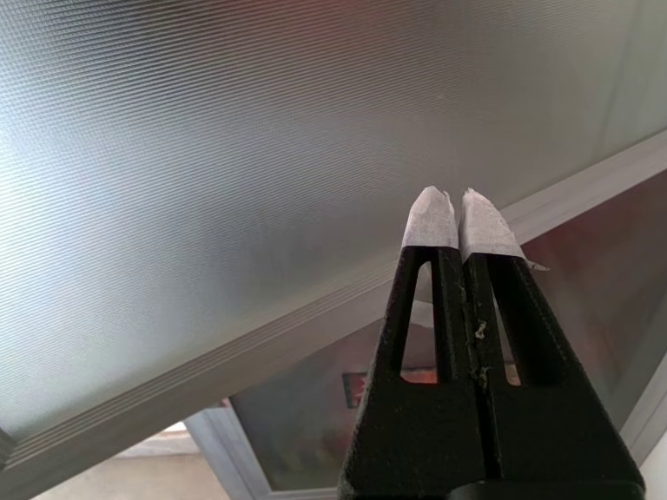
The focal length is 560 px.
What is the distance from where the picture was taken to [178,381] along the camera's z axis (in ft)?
0.750

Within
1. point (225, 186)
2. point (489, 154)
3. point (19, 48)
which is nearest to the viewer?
point (19, 48)

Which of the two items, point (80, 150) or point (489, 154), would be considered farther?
point (489, 154)

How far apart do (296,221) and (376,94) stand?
0.055 meters

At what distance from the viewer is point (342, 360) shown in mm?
685

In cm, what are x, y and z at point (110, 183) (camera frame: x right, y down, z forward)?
(-6.3, -1.9, 17.0)

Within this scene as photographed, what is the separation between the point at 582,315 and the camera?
612mm

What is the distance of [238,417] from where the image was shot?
0.784 m

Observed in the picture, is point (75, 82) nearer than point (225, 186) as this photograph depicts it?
Yes

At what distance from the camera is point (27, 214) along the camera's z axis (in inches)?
6.55

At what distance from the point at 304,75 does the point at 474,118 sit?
77 mm

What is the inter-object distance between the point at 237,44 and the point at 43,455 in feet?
0.524

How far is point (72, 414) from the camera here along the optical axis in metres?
0.218

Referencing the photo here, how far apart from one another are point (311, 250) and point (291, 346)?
0.160 ft

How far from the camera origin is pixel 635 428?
2.710 feet

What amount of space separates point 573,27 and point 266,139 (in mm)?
138

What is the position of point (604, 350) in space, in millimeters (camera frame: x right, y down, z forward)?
(335, 125, 665)

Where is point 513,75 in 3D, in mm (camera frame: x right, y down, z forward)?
(72, -70, 216)

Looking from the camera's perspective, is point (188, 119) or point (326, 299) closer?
point (188, 119)

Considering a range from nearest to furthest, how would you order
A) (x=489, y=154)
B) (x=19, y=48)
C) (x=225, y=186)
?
(x=19, y=48), (x=225, y=186), (x=489, y=154)

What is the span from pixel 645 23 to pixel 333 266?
0.592ft

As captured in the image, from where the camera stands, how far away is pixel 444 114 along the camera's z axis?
0.685 feet

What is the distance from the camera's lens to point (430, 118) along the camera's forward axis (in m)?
0.207
